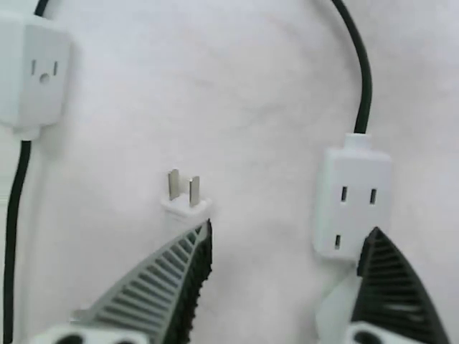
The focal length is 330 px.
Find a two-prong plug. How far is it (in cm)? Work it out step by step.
Pixel: (187, 211)
Edges: (165, 197), (210, 208)
Size in pixels = √((210 - 165)² + (208 - 197)²) = 46 px
Actual size ≈ 2.1 cm
Depth = focal length × actual size / size in pixels = 330 × 2.1 / 46 = 15.1 cm
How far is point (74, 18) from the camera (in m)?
0.13
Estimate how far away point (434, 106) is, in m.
0.13
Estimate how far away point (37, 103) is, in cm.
14.4
